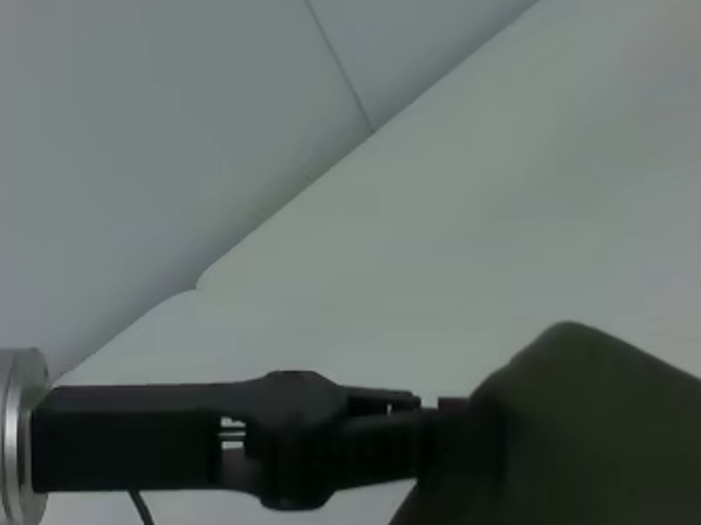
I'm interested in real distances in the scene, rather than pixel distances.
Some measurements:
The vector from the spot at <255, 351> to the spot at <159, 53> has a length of 0.282 m.
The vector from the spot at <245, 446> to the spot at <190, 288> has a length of 0.564 m.
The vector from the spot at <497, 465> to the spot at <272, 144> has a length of 0.561 m.
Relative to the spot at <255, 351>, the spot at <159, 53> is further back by 0.162 m.
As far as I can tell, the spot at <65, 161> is 0.911 m from the camera.
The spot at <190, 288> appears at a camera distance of 0.987 m.
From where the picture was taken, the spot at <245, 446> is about 0.432 m away.
